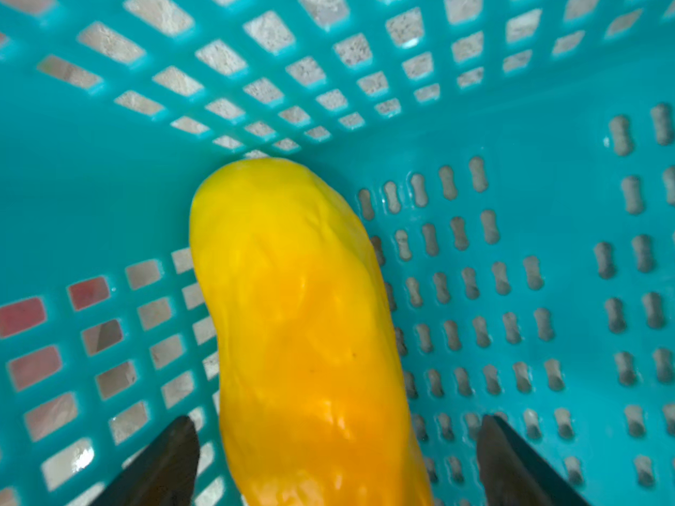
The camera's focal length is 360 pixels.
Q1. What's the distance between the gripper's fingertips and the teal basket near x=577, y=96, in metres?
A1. Roughly 0.107 m

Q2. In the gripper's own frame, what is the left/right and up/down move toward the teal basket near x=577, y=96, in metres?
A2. 0.064 m right, 0.074 m up

